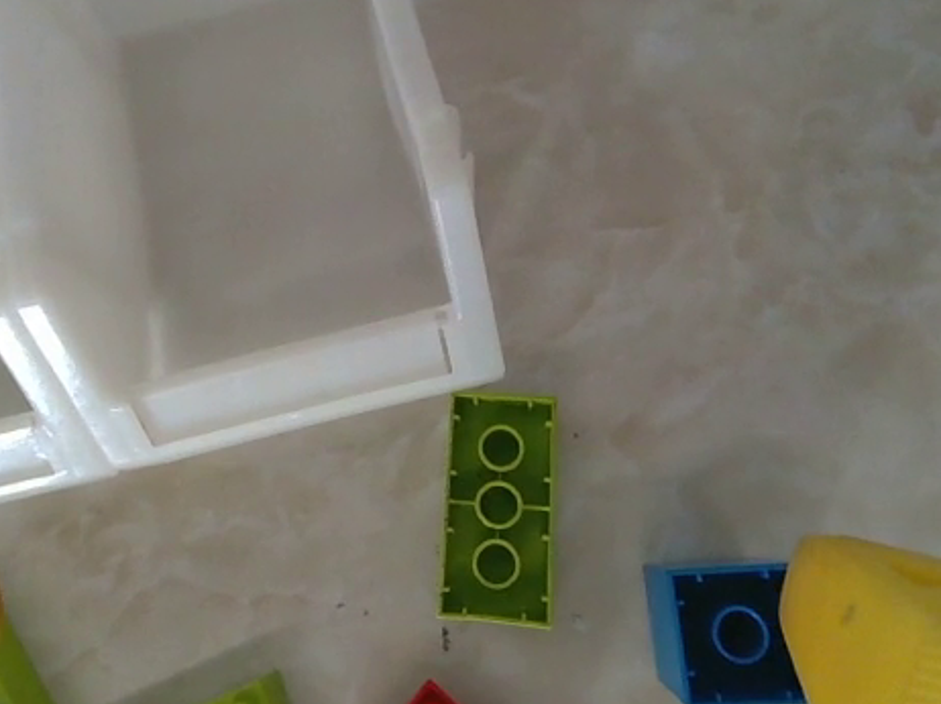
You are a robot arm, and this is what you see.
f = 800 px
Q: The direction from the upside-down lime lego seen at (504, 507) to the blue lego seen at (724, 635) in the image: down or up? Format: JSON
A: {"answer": "down"}
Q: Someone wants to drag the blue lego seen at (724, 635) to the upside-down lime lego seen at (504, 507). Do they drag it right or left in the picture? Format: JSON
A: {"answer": "left"}
